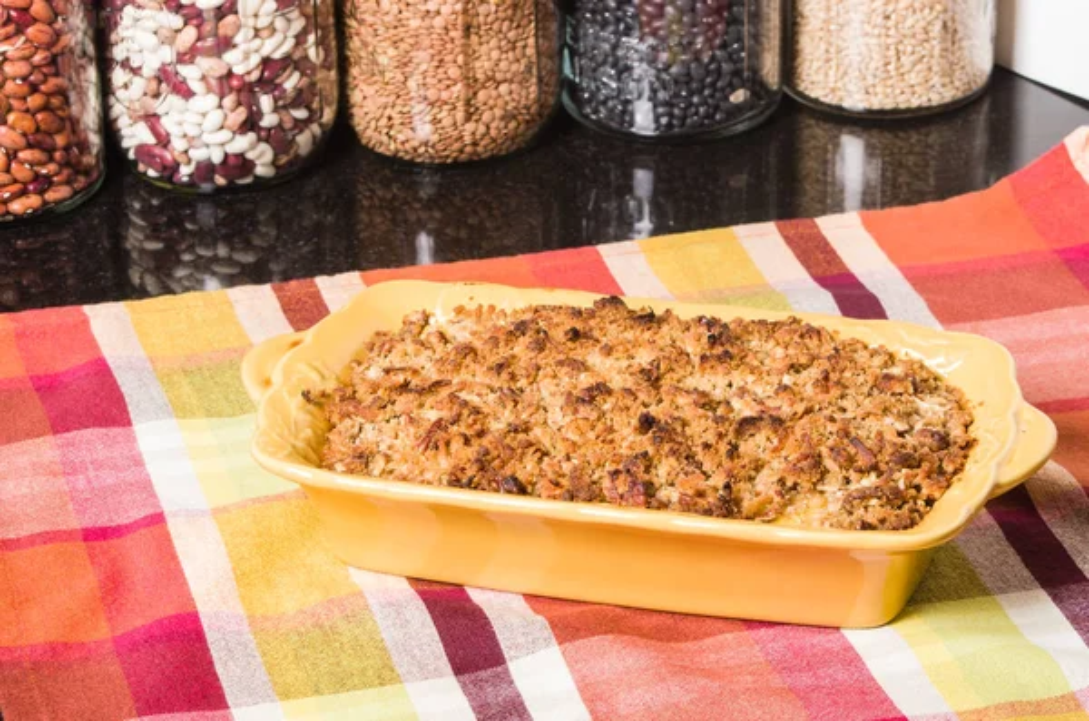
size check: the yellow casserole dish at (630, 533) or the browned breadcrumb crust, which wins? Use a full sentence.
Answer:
In the comparison of the yellow casserole dish at (630, 533) and the browned breadcrumb crust, the larger is the yellow casserole dish.
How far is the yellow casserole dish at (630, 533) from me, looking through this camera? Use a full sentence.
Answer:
The distance from the camera to the yellow casserole dish at (630, 533) is 113.5 cm.
